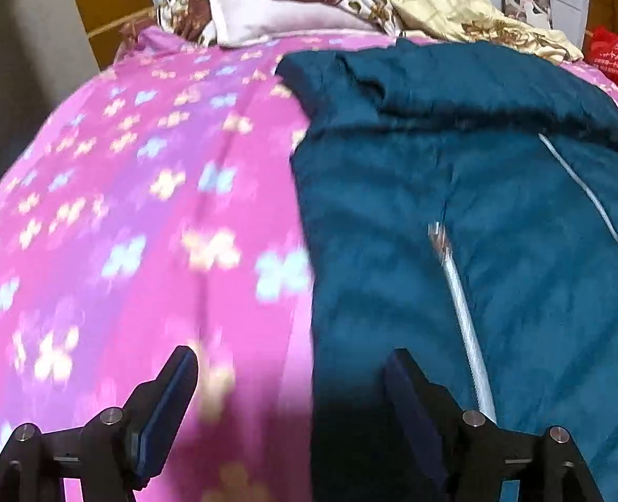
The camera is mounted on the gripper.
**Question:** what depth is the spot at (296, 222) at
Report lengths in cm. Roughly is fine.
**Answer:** 23 centimetres

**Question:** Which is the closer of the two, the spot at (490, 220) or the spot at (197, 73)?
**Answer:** the spot at (490, 220)

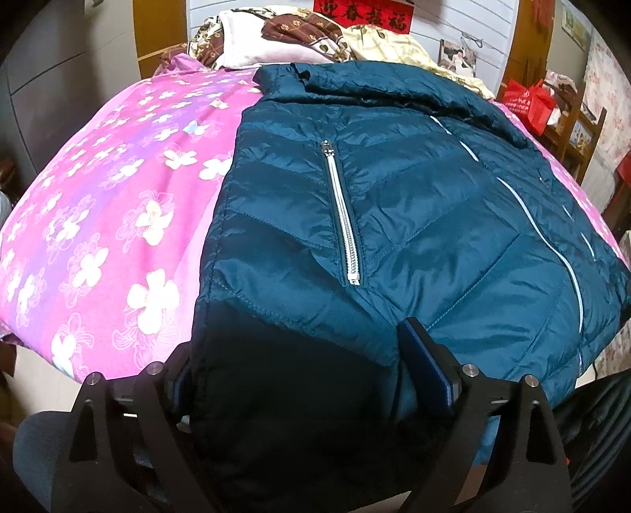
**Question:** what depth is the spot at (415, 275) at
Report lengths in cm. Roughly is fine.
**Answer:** 12 centimetres

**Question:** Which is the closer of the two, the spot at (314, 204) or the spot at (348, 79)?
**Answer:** the spot at (314, 204)

